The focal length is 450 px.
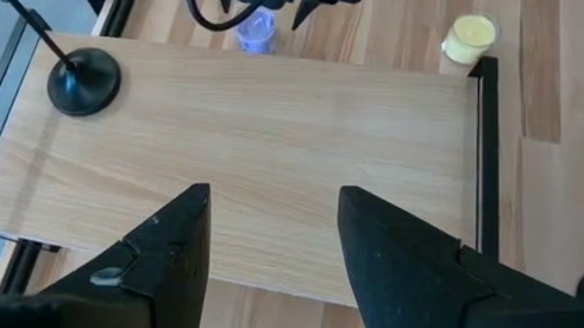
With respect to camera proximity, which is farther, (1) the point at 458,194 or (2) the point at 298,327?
(2) the point at 298,327

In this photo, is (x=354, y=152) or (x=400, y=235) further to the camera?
(x=354, y=152)

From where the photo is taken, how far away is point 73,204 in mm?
354

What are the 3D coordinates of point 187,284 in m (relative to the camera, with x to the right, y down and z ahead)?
(-0.018, 0.021, 0.079)

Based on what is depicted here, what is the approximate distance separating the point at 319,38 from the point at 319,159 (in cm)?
25.7

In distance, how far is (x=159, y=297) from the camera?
0.200ft

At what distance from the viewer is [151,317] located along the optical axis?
0.058 meters

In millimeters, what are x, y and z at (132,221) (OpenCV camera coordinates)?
(-127, 46, 350)

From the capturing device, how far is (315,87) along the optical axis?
38.7cm

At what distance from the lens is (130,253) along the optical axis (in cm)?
6.9

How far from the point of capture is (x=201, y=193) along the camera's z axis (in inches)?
3.95

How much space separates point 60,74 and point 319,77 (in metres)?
0.227

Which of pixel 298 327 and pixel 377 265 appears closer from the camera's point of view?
pixel 377 265

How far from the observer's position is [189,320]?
0.271 feet

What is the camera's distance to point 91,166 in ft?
1.196

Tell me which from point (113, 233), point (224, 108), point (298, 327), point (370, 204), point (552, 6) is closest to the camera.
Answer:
point (370, 204)

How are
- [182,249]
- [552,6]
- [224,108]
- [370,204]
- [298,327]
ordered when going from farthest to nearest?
[552,6] > [298,327] > [224,108] > [370,204] > [182,249]

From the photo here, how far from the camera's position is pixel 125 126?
1.235ft

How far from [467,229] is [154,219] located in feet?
1.013

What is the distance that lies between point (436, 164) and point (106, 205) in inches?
10.33

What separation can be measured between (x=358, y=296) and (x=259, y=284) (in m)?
0.248

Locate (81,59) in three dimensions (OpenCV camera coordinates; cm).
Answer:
(-18.8, -9.4, 38.0)

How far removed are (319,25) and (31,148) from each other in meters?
0.372
